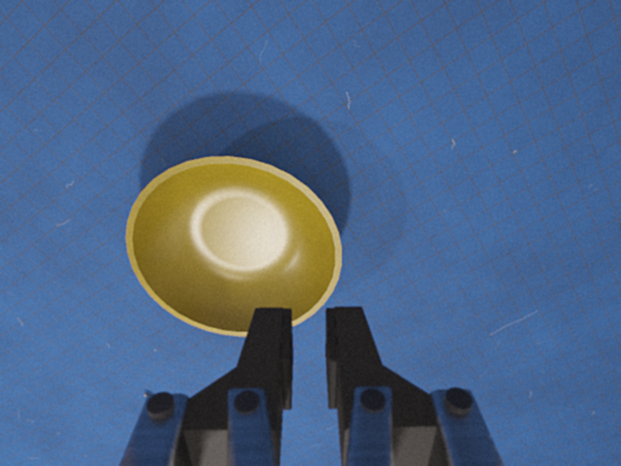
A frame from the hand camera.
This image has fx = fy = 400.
Q: Please compare the bowl at [232, 244] and the spot at [459, 358] and say which is nearer to the camera.
A: the bowl at [232, 244]
Q: Please compare the spot at [191, 115] and the spot at [259, 277] and say which is nearer to the camera.
A: the spot at [191, 115]
Q: How far back from the lens is the spot at [285, 254]?
A: approximately 0.218 m
